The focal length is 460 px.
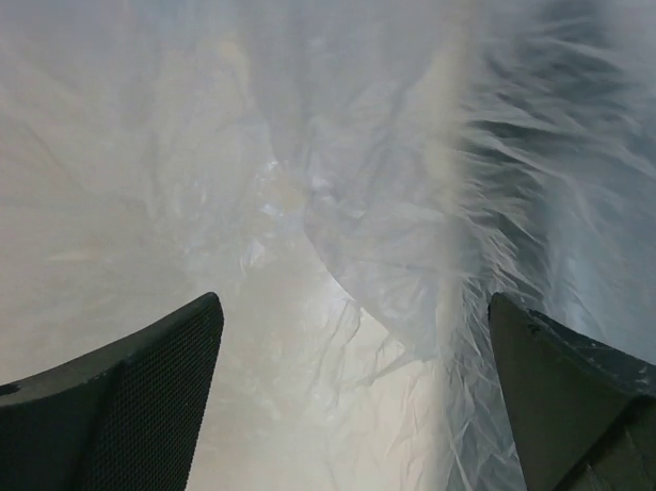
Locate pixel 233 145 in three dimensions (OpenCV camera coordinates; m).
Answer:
(-0.073, -0.077, 0.360)

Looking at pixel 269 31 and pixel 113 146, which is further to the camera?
pixel 269 31

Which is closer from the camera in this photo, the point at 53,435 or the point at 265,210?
the point at 53,435

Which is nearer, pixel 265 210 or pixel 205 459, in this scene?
pixel 205 459

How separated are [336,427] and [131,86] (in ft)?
0.960

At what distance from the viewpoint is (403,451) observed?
13.45 inches

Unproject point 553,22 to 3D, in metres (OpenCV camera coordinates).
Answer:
(0.161, -0.159, 0.317)

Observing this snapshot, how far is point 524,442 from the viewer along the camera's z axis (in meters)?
0.116

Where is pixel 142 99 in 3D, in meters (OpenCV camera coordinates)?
(-0.137, -0.108, 0.349)

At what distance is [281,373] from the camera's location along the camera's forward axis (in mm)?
331

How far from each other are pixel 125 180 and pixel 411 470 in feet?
0.972

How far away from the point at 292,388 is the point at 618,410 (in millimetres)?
279

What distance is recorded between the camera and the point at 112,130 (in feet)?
1.108

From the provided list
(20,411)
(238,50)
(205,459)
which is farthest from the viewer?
(238,50)

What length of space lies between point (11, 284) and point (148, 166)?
0.115 metres

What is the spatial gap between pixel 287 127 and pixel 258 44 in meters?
0.077

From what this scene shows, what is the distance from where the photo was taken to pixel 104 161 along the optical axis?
13.04 inches

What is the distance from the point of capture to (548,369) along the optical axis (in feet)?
0.326

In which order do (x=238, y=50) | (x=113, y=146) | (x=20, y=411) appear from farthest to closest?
(x=238, y=50) → (x=113, y=146) → (x=20, y=411)

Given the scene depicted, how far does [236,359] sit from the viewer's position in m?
0.325

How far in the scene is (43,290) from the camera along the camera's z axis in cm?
30.3

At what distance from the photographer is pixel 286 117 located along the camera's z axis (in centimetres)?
37.6

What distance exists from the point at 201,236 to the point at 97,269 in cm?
7.0
